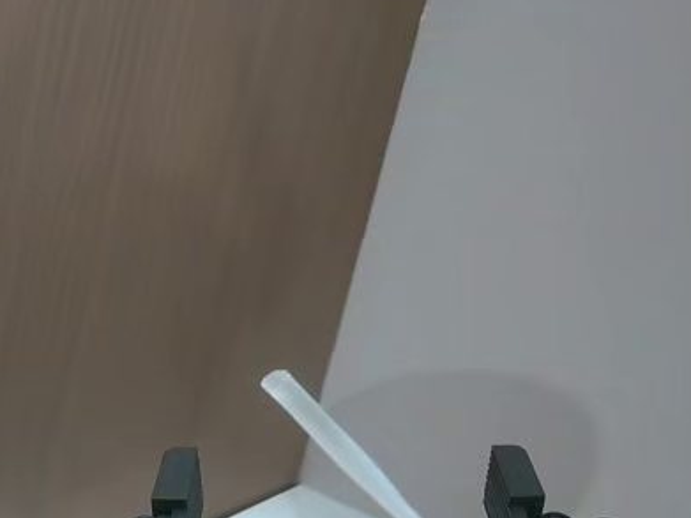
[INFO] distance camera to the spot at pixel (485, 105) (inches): 32
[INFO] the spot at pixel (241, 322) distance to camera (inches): 27
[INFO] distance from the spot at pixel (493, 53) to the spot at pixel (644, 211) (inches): 9
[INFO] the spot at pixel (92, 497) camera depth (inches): 22
